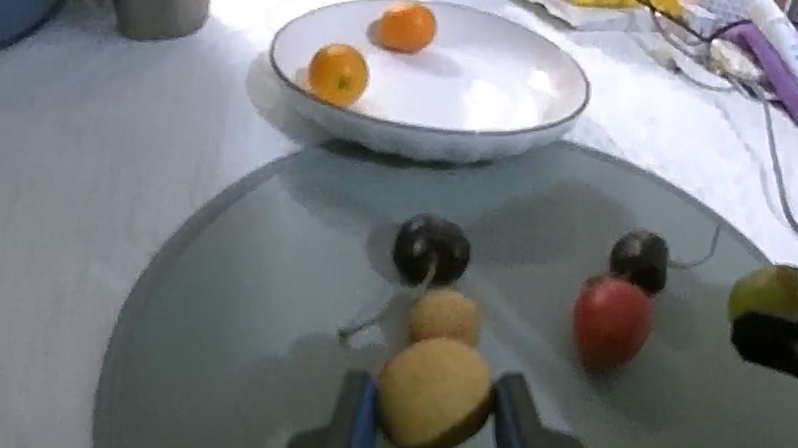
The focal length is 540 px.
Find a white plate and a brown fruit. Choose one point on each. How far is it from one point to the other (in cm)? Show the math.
White plate: pixel (491, 90), depth ~ 31.3 cm
Brown fruit: pixel (433, 393), depth ~ 11.1 cm
Gap in the image plane ~ 13.2 cm
Depth gap = 31.3 - 11.1 = 20.2 cm
Distance = sqrt(gap in the image plane**2 + depth gap**2) = sqrt(13.2**2 + 20.2**2) = 24.1 cm
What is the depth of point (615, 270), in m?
0.214
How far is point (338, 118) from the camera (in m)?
0.230
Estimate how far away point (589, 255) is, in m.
0.235
